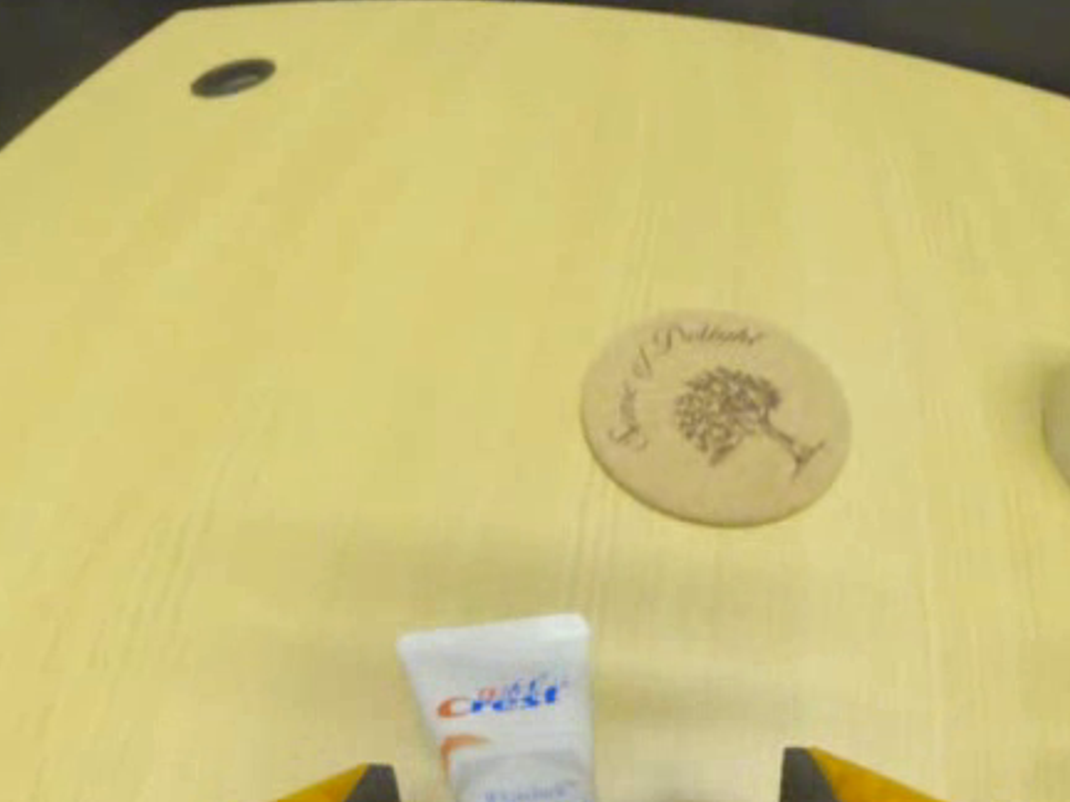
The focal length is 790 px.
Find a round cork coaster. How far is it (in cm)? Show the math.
Pixel: (709, 389)
Opposite edges: (583, 417), (848, 417)
Size in pixels = 848 − 583 = 265 px
Actual size ≈ 9.5 cm
Depth = focal length × actual size / size in pixels = 790 × 9.5 / 265 = 28.3 cm
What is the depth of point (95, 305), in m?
0.31
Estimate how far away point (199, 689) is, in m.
0.21
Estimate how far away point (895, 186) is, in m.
0.40
